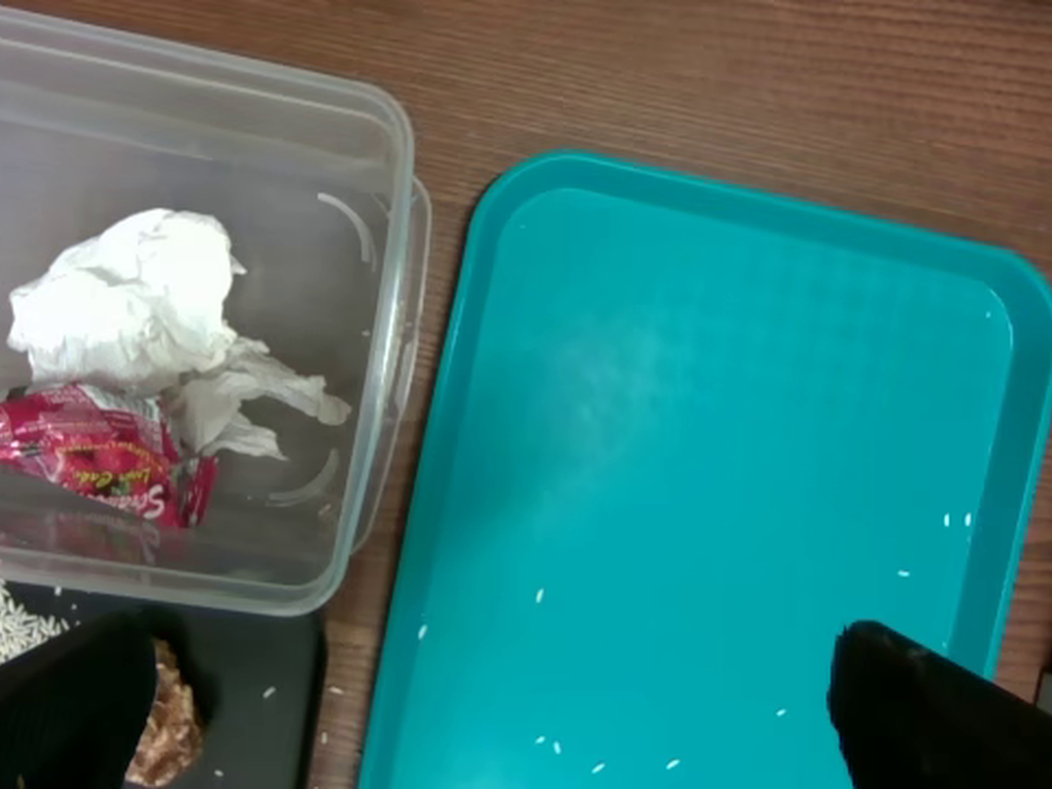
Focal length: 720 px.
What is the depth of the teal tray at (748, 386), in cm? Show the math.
Actual span ≈ 30.3 cm
Edge pixels: (421, 459), (1010, 584)
Apparent span = √((1010 − 421)² + (584 − 459)²) = 602 px
Depth = focal length × actual span ÷ apparent span = 720 × 30.3 ÷ 602 = 36.2 cm
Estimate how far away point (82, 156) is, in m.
0.33
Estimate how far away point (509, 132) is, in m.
0.35
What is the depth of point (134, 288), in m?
0.29
